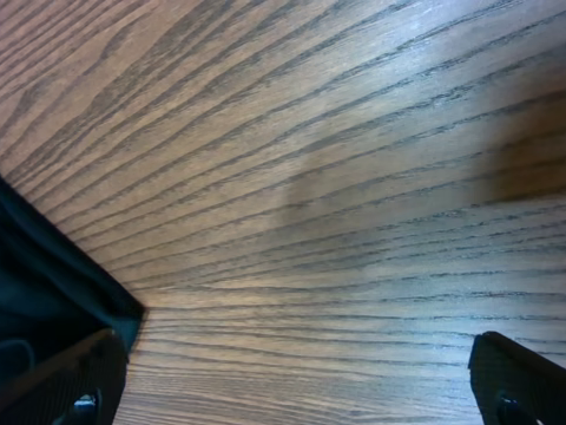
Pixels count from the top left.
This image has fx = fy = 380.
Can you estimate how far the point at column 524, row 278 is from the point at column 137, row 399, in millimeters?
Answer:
247 mm.
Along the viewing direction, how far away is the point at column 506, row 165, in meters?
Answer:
0.115 m.
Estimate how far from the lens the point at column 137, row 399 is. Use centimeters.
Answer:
25.9 cm.
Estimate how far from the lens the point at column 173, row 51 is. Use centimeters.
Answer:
15.3 cm.
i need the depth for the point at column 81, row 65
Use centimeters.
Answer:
17.8 cm.
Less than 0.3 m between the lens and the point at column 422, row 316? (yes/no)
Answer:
Yes.
